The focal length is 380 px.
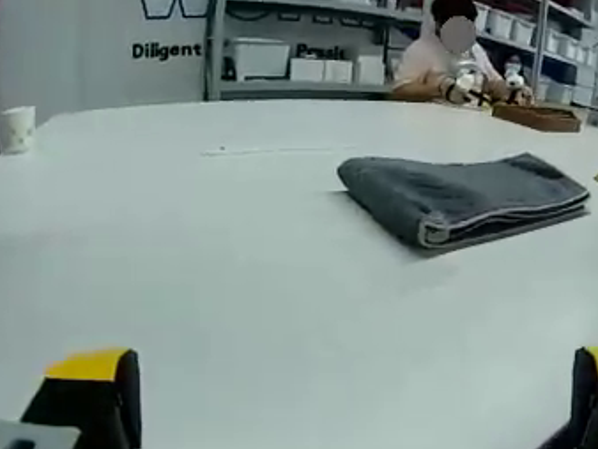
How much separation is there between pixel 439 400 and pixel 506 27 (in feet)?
11.866

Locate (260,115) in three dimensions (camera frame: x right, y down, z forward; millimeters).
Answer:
(-105, -285, 958)

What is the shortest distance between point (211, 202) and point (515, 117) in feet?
4.031

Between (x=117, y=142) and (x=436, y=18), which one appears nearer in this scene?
(x=117, y=142)

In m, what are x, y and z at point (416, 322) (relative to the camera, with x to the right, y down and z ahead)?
(0.081, 0.071, 0.249)

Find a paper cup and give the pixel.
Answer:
[16, 128]

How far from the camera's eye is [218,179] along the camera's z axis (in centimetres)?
49.8

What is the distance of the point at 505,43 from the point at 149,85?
10.274 ft

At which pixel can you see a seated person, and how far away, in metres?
(444,59), 1.511 metres

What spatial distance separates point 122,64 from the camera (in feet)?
7.693

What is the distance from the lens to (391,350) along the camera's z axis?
0.740 ft

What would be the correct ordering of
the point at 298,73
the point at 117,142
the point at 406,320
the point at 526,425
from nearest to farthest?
the point at 526,425 → the point at 406,320 → the point at 117,142 → the point at 298,73

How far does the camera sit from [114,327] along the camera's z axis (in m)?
0.232

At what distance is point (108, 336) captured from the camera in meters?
0.224

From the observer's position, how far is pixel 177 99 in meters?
2.624

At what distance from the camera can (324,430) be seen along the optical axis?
0.173 meters

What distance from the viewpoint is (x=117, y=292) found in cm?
26.8

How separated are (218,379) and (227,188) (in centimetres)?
30.2

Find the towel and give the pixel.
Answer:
[462,197]

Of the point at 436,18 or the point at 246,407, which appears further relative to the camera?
the point at 436,18
